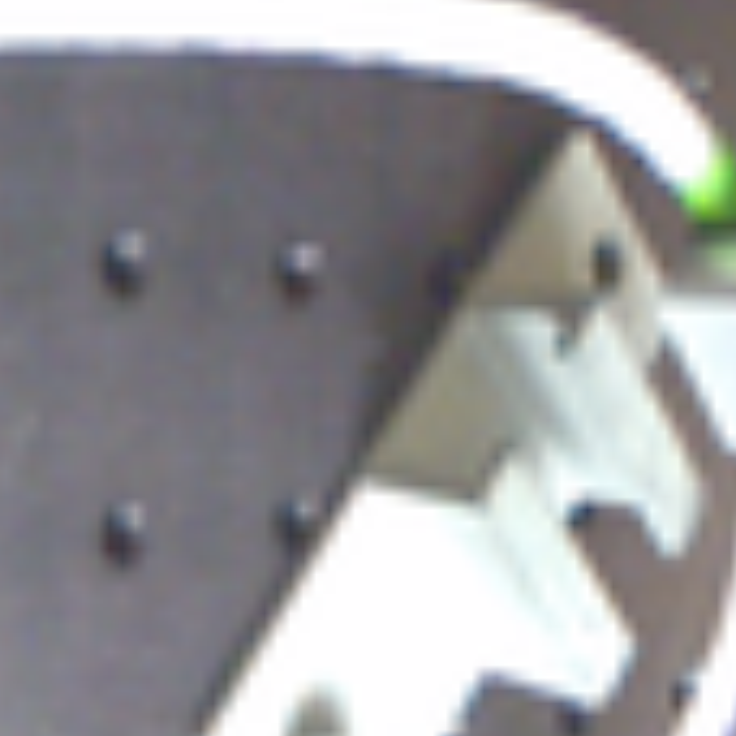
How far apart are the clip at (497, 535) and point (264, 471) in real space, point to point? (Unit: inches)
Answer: It's about 1.2 in.
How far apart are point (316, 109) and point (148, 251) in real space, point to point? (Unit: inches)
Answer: It's about 1.1 in.
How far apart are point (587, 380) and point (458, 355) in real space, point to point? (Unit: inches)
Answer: It's about 0.9 in.
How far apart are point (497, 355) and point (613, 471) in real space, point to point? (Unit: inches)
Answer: It's about 0.8 in.
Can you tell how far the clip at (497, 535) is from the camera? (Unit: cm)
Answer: The camera is 16.0 cm from the clip at (497, 535).
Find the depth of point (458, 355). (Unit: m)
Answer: Close to 0.186 m.
